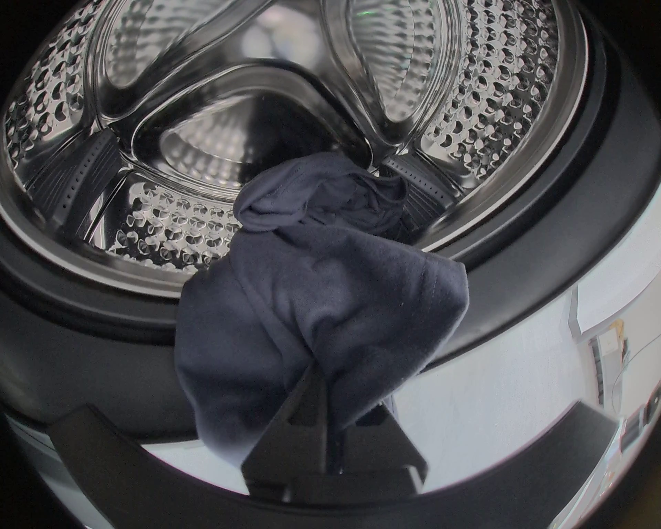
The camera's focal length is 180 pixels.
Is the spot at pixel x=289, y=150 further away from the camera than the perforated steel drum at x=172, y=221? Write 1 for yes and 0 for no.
1
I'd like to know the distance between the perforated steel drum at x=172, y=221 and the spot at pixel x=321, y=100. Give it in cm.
They're about 24.8 cm apart.
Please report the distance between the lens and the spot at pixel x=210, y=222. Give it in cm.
The spot at pixel x=210, y=222 sits about 23.3 cm away.
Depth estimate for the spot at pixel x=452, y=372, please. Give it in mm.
Maybe 395 mm.
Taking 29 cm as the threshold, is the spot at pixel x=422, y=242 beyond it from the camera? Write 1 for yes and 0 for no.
0
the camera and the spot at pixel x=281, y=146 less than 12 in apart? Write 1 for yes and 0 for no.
1
